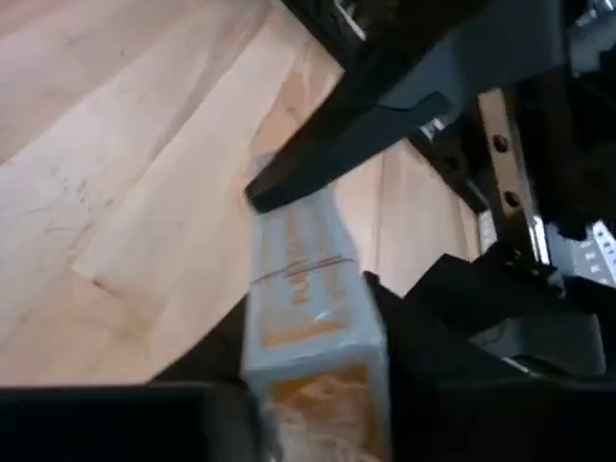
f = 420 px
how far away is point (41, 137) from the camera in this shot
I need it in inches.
Roughly 7.2 in from the viewpoint.
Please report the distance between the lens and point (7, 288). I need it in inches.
5.7 in from the camera.
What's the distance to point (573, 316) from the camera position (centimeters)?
Estimated at 12.8 cm.
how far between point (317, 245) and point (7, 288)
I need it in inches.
Estimated: 5.0 in.
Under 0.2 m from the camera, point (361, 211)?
no
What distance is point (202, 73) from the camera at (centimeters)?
29.7 cm, roughly.
